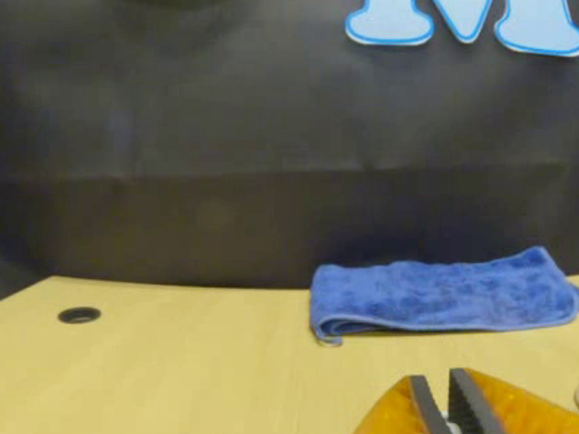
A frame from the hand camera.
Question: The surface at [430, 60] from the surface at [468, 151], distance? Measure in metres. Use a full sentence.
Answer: The surface at [468, 151] lies at a distance from the surface at [430, 60] of about 0.161 metres.

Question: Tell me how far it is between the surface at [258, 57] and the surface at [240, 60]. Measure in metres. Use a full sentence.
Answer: The real-world distance between the surface at [258, 57] and the surface at [240, 60] is approximately 0.026 metres.

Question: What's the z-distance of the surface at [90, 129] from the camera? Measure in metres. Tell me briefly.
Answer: The depth of the surface at [90, 129] is 0.582 metres.

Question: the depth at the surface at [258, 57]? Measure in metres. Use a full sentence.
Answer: The camera's distance to the surface at [258, 57] comes out to 0.566 metres.

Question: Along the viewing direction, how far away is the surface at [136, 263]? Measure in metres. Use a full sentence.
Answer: The distance between the lens and the surface at [136, 263] is 0.639 metres.

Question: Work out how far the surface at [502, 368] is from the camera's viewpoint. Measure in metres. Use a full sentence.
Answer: The surface at [502, 368] has a depth from the camera of 0.360 metres.

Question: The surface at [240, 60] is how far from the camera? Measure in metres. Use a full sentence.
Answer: The camera sees the surface at [240, 60] at a depth of 0.568 metres.

